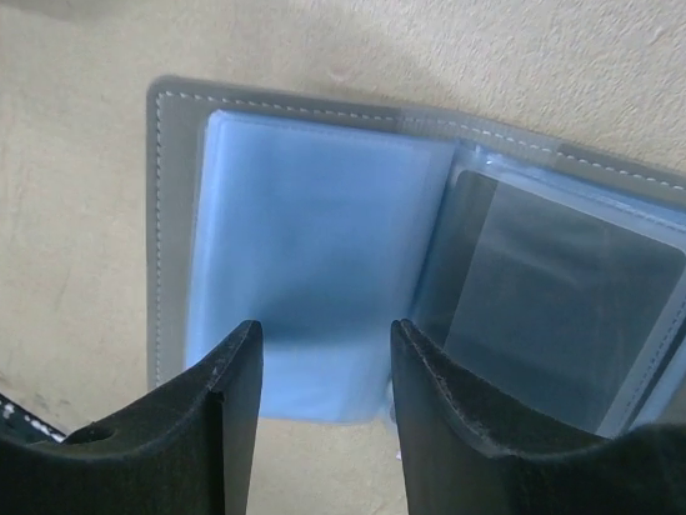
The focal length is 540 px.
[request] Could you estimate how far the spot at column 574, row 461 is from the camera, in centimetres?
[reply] 4.2
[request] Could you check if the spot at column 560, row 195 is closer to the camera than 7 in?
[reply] Yep.
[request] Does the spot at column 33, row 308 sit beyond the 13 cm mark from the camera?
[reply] Yep.
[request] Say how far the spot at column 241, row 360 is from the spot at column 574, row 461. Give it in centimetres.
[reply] 8.1
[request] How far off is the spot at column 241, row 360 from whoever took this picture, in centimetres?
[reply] 11.3
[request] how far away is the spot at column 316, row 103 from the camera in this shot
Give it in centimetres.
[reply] 15.5
